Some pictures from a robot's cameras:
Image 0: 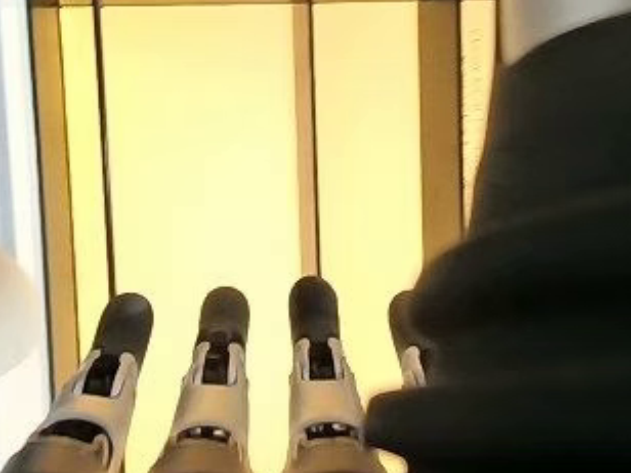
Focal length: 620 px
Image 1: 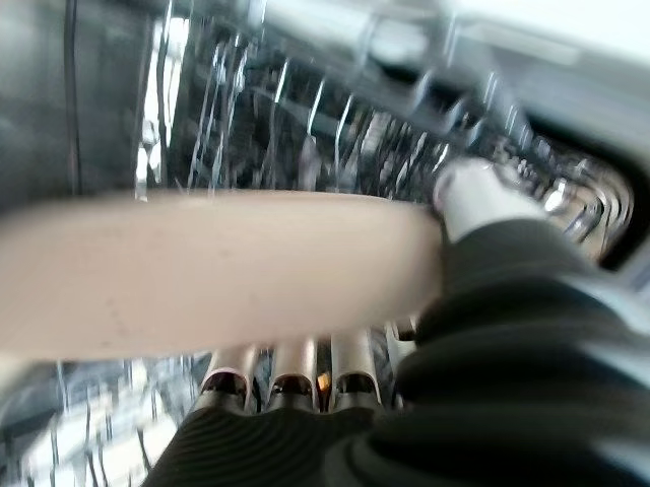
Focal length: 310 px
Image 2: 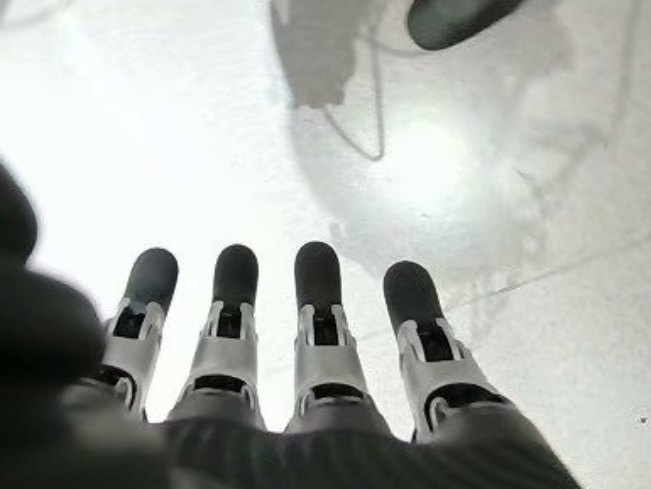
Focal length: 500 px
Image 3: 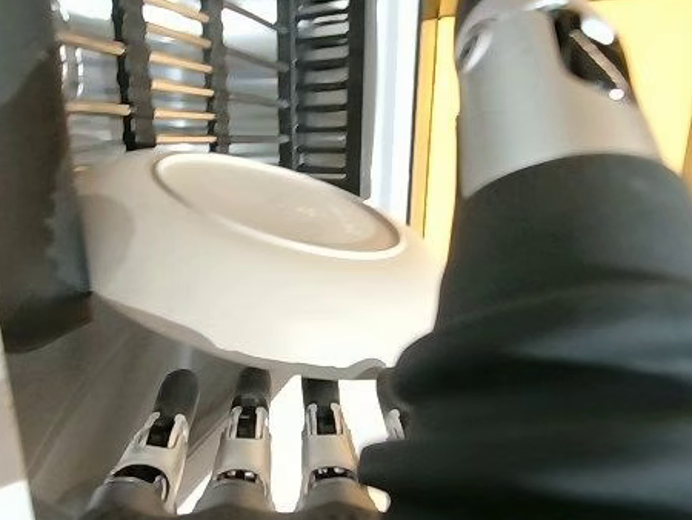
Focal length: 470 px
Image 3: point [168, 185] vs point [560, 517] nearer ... point [560, 517]
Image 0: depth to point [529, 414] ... 0.05 metres
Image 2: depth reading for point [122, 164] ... 0.61 metres
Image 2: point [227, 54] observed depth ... 0.56 metres
